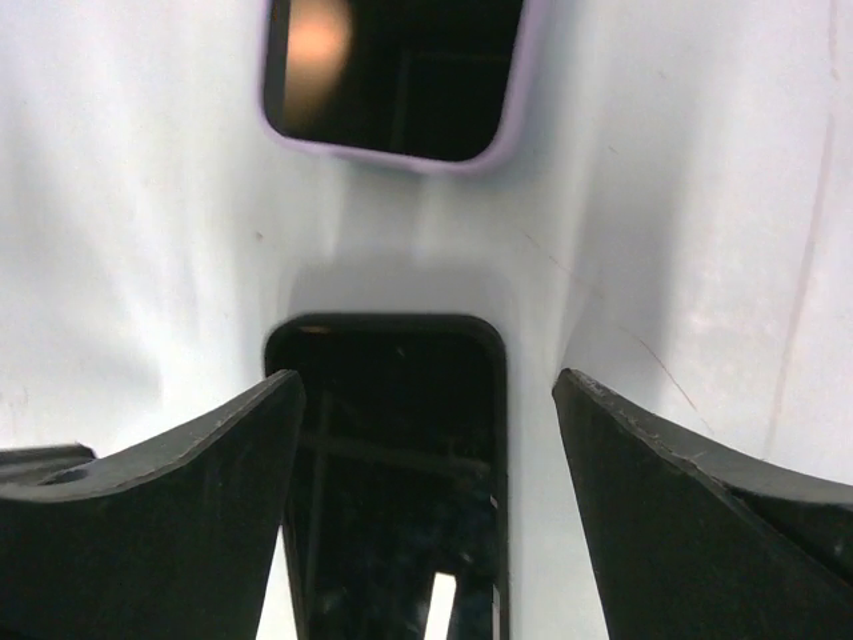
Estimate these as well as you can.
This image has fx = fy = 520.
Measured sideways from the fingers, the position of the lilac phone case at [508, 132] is 23 mm to the right.
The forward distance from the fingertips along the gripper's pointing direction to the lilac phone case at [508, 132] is 41 mm.
